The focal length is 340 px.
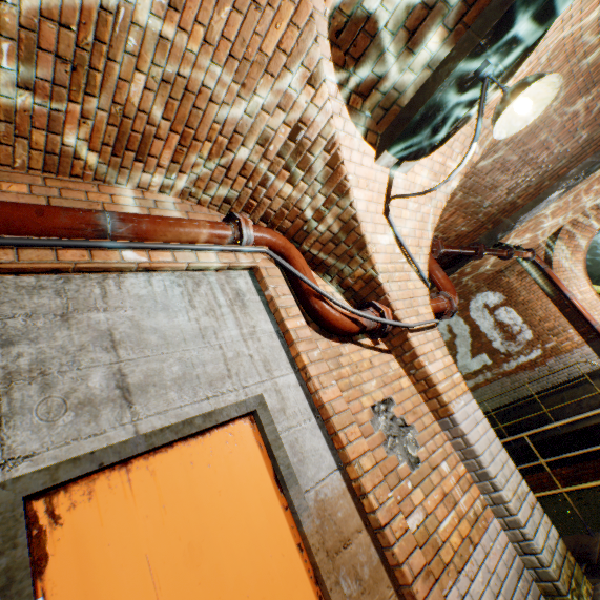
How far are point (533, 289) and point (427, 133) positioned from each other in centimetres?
984

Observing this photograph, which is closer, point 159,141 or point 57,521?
point 57,521

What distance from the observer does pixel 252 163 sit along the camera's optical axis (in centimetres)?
269

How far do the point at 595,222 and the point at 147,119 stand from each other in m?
11.7

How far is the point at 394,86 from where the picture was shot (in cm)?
252

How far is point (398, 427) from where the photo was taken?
2.82m

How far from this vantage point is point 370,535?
6.70 ft

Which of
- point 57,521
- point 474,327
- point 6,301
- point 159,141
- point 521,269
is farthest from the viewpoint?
point 474,327

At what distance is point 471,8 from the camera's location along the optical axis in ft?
7.20

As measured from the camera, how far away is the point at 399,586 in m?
1.97

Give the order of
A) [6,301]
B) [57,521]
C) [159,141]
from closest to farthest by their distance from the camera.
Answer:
1. [57,521]
2. [6,301]
3. [159,141]

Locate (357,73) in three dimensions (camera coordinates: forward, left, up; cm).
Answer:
(236, -41, 164)

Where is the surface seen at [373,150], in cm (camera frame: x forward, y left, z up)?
(286, -63, 129)

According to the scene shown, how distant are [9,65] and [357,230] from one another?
8.13 ft

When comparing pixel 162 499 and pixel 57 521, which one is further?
pixel 162 499

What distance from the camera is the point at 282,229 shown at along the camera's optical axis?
10.4 ft

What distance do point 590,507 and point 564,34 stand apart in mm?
10035

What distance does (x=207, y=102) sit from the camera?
224cm

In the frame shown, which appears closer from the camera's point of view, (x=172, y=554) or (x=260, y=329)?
(x=172, y=554)

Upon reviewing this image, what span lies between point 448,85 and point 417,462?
292 centimetres

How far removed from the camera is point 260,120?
2.42 meters

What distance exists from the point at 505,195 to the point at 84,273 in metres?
6.57

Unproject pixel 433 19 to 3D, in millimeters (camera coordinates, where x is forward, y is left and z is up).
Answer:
(2189, -893, 1884)
